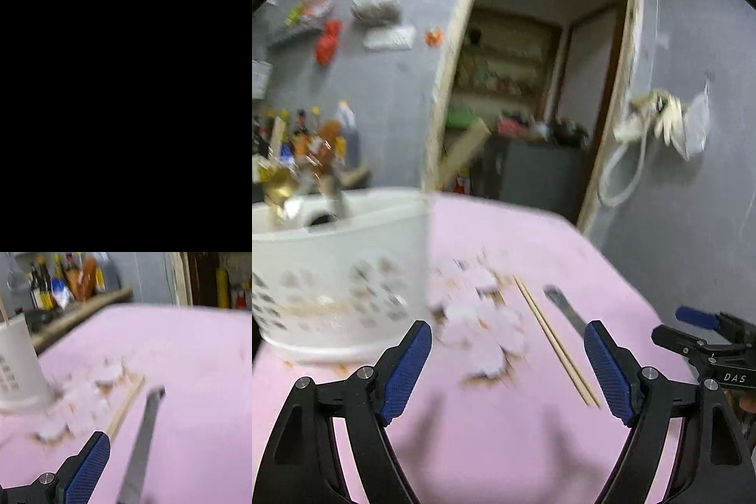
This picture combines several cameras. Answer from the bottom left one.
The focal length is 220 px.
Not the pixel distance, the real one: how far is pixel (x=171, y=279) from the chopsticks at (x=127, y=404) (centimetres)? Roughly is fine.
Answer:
73
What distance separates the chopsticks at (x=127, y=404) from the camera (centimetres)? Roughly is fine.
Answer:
26
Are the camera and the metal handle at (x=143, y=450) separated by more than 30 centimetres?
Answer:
No.
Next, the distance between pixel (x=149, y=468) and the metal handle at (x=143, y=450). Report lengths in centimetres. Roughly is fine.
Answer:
2
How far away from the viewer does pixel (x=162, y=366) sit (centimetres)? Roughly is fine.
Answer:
31
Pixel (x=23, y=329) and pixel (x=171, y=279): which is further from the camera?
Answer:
pixel (x=171, y=279)
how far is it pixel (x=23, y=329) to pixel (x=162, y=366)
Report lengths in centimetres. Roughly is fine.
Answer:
20
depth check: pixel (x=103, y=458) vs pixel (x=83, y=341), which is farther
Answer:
pixel (x=83, y=341)
